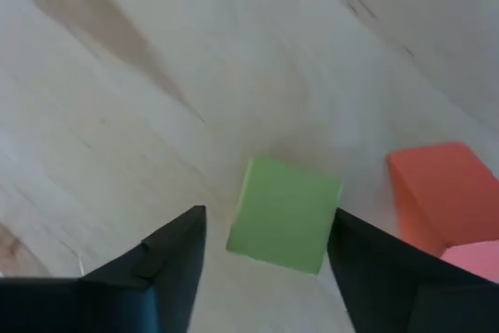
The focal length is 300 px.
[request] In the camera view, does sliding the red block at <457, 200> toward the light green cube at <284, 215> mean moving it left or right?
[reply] left
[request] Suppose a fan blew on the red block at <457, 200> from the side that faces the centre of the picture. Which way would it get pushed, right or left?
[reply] right
